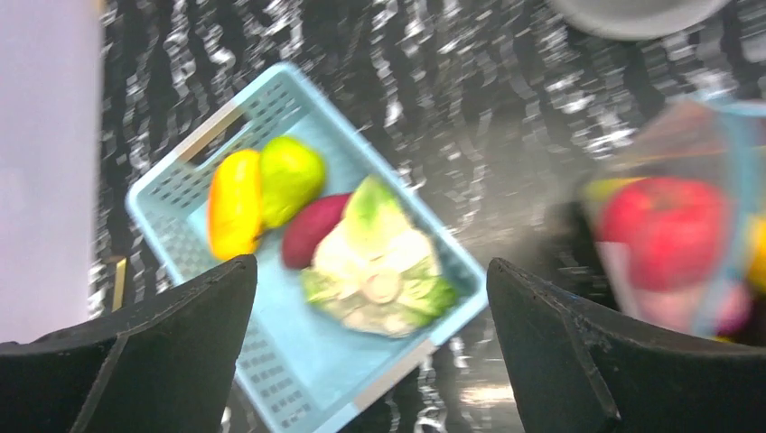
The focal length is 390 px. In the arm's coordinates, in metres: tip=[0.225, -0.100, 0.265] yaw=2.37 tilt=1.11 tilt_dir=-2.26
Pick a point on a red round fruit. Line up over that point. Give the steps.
Red round fruit: pixel (666, 214)
Spot straight below the gripper: (412, 290)
Offset right in the image ≈ 0.164 m
Offset up in the image ≈ 0.041 m
Image right, in the arm's axes = (cos(yaw), sin(yaw)) = (cos(2.37), sin(2.37)) = (-0.717, 0.697)
Image up, in the arm's axes = (-sin(yaw), cos(yaw)) = (-0.697, -0.717)
Move = offset right × image right + offset up × image up = 0.164 × (-0.717, 0.697) + 0.041 × (-0.697, -0.717) = (-0.146, 0.085) m
Target = tip + move = (0.225, -0.100) + (-0.146, 0.085) = (0.079, -0.015) m
Length of the move = √((-0.146)² + 0.085²) = 0.169 m
Lined up to begin with (within 0.02 m)? 0.169 ≥ 0.02, so no
